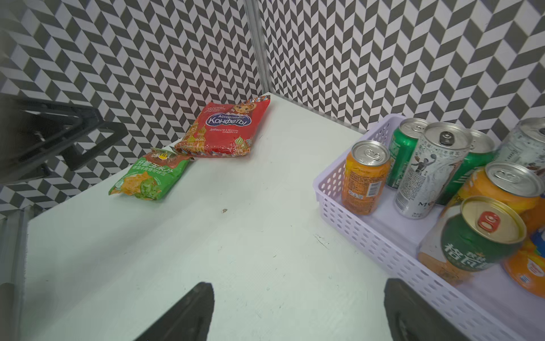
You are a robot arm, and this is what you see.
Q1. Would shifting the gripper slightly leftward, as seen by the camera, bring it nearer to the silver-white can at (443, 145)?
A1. no

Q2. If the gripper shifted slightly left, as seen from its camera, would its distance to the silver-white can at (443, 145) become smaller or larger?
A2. larger

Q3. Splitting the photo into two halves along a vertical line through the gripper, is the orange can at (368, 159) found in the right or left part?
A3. right

